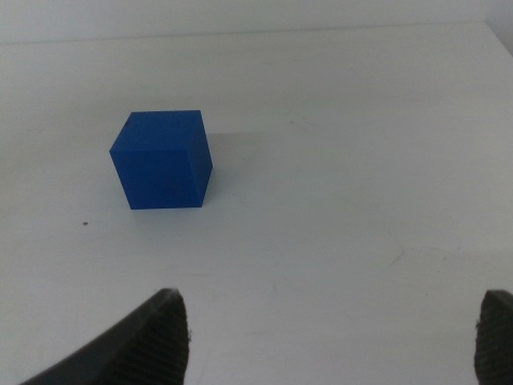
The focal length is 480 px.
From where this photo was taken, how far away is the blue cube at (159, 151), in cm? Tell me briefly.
The blue cube at (159, 151) sits 31.6cm from the camera.
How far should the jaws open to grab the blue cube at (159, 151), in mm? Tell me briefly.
The width across the blue cube at (159, 151) works out to 71mm.
